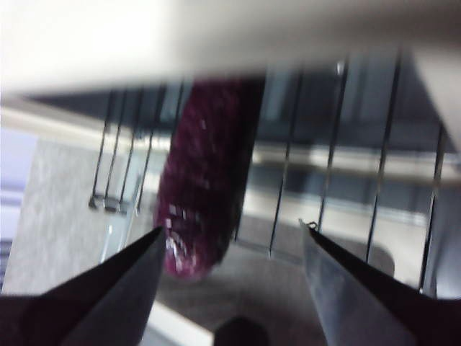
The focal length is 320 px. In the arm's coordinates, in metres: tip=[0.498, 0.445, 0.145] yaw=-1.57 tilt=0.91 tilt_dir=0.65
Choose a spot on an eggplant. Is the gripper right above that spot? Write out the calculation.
Eggplant: at (205, 188)
Spot straight below the gripper: (337, 251)
Error right in the picture: about -0.022 m
Error up in the picture: about 0.024 m
Picture right, in the arm's axes = (cos(yaw), sin(yaw)) = (cos(-1.57), sin(-1.57)) = (0.001, -1.000)
Picture up, in the arm's axes = (-sin(yaw), cos(yaw)) = (1.000, 0.001)
Move = error right * picture right + error up * picture up = -0.022 * (0.001, -1.000) + 0.024 * (1.000, 0.001) = (0.024, 0.022) m
Target = tip + move = (0.498, 0.445) + (0.024, 0.022) = (0.522, 0.467) m
Distance to move = sqrt(0.024^2 + 0.022^2) = 0.033 m
Lined up (within 0.02 m)? 0.033 >= 0.02, so no
